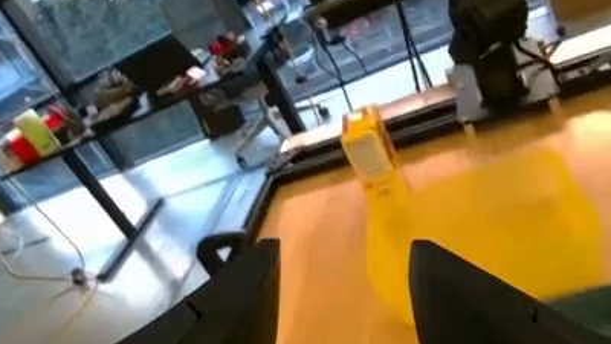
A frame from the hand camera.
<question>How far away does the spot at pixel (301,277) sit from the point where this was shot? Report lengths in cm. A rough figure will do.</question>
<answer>58 cm.</answer>
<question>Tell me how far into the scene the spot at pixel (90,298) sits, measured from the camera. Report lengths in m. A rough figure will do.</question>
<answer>2.68 m.</answer>
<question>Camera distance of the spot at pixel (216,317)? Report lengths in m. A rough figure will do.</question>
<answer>0.07 m.</answer>
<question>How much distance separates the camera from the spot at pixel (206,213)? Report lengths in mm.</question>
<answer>2916 mm.</answer>
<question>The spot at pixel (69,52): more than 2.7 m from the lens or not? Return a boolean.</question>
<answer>True</answer>
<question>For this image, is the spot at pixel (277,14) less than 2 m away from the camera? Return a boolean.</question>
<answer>False</answer>
